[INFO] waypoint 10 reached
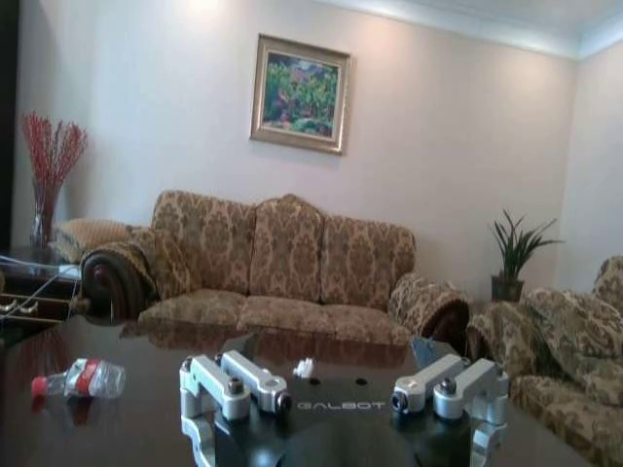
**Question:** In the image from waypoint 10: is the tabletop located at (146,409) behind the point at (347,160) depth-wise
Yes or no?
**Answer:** No

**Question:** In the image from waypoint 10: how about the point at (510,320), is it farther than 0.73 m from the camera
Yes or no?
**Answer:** Yes

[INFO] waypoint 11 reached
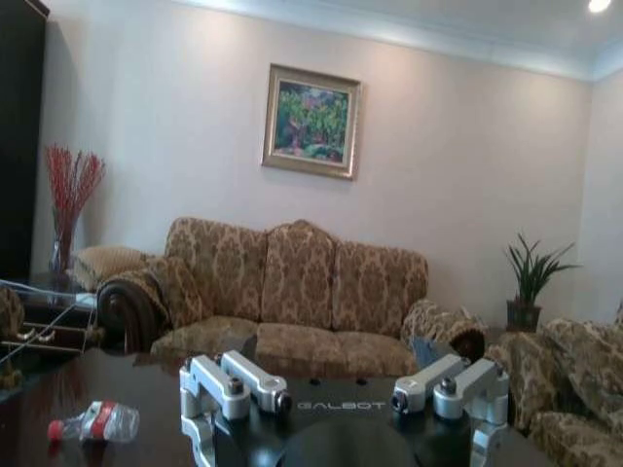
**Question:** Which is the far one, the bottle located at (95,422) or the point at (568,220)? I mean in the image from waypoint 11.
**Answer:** point at (568,220)

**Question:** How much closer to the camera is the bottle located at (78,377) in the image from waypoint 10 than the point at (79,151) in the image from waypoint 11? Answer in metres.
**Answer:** 1.88

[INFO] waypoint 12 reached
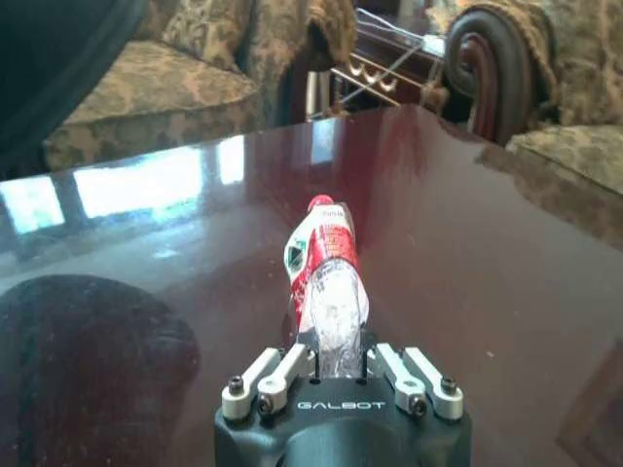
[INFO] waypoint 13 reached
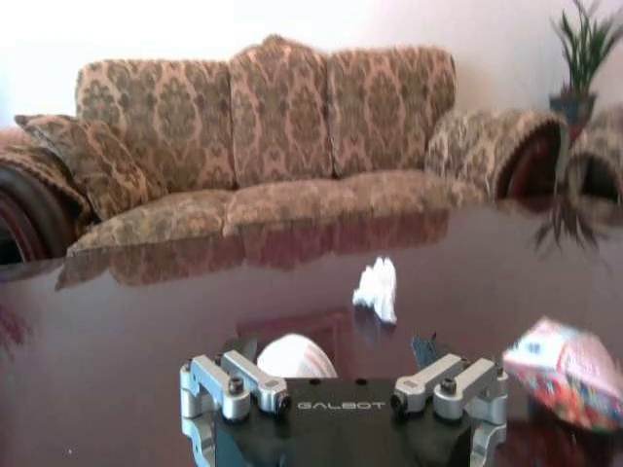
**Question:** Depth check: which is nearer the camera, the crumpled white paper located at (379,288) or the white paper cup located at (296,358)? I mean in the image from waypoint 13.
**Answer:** white paper cup

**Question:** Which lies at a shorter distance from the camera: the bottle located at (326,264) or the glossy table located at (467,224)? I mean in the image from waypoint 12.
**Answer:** bottle

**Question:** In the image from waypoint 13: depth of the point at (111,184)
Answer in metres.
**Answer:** 1.29

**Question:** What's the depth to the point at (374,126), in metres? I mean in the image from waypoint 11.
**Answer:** 2.92

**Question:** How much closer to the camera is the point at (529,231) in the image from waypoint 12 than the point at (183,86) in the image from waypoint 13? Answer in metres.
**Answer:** 1.23

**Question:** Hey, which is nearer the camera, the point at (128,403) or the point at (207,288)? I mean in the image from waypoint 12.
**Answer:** point at (128,403)

